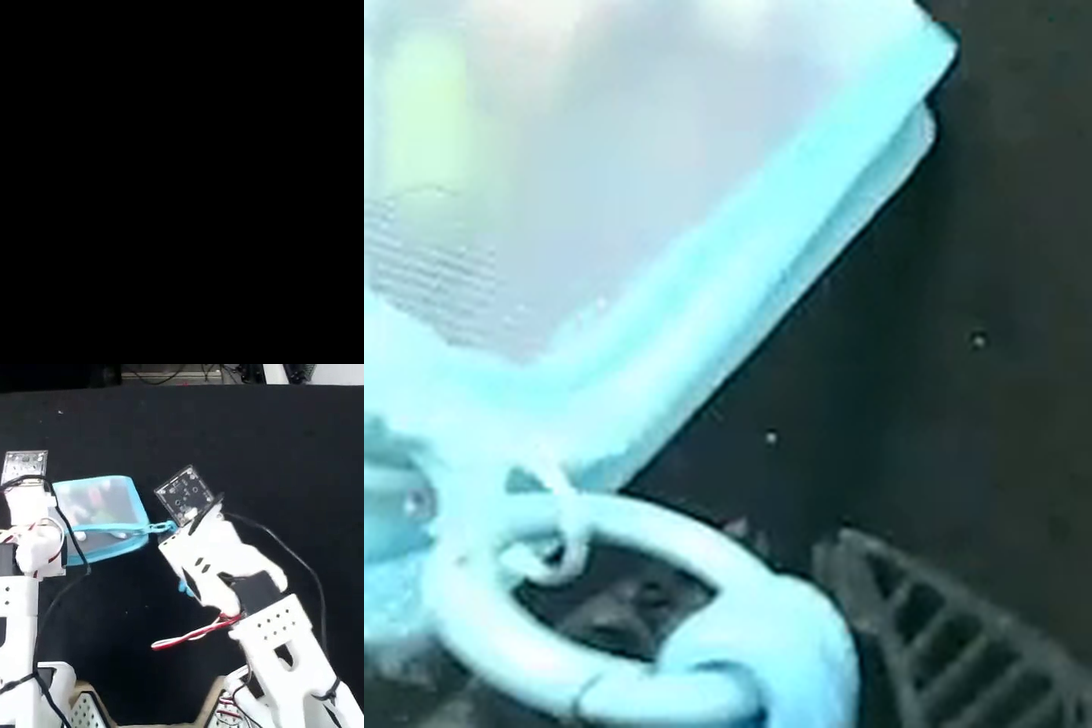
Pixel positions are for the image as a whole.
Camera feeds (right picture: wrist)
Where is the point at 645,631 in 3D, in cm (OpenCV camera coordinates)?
(-0.6, 1.9, 12.0)

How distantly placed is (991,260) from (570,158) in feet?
0.254

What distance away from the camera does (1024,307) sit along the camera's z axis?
0.283m

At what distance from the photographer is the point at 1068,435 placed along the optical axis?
0.275 m

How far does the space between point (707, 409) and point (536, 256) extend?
4.6 centimetres

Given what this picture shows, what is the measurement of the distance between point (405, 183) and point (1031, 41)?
12.3cm

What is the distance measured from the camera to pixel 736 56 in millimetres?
275

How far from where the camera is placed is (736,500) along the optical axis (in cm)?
26.8

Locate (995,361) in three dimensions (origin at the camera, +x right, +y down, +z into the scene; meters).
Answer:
(0.046, 0.000, 0.279)

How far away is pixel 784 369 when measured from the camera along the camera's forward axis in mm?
277

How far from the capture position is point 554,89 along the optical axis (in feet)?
0.866

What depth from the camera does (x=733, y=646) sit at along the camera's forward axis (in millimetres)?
114

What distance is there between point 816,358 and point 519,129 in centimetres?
6.2

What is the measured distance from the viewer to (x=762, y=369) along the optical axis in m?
0.277
